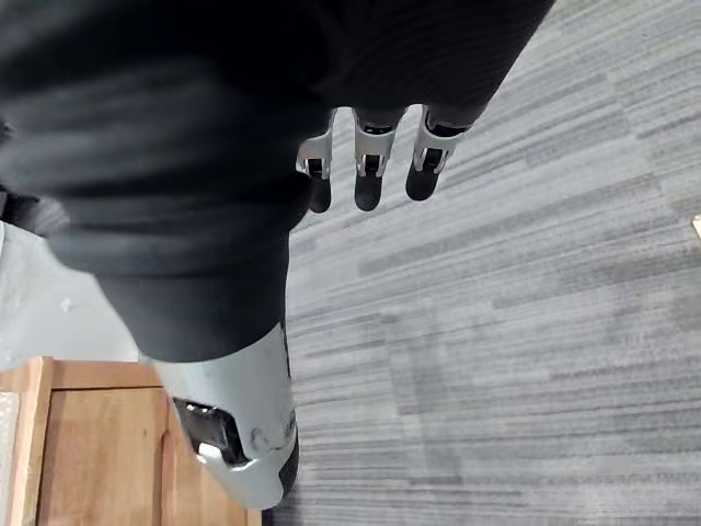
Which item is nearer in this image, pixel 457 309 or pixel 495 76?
pixel 495 76

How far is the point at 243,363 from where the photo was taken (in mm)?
69

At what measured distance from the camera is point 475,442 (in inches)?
20.26

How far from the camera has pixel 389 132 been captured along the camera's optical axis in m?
0.133

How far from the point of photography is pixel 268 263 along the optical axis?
0.205 feet

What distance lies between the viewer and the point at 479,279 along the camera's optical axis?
0.576 m

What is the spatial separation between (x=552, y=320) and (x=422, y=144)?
48.7cm

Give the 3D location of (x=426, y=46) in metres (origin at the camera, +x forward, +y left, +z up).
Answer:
(0.062, -0.016, 0.043)

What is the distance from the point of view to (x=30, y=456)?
1.165 feet

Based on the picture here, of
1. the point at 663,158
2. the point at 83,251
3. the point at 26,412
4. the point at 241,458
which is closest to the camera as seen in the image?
the point at 83,251

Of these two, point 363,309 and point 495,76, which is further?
point 363,309

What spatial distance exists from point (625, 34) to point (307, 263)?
73.5cm

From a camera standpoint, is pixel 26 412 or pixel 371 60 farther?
pixel 26 412

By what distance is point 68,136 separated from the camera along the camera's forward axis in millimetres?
46

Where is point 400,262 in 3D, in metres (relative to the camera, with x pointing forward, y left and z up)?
(0.660, -0.118, 0.025)

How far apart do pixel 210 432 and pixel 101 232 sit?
4.8cm

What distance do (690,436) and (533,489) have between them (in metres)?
0.204

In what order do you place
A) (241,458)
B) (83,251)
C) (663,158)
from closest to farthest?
(83,251) < (241,458) < (663,158)

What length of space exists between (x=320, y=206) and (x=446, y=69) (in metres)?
0.123

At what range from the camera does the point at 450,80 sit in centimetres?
7.4

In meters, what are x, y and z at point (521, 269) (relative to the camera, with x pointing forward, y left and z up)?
(0.548, -0.300, 0.009)

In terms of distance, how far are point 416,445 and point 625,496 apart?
27.9 cm

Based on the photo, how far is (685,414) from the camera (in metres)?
0.408
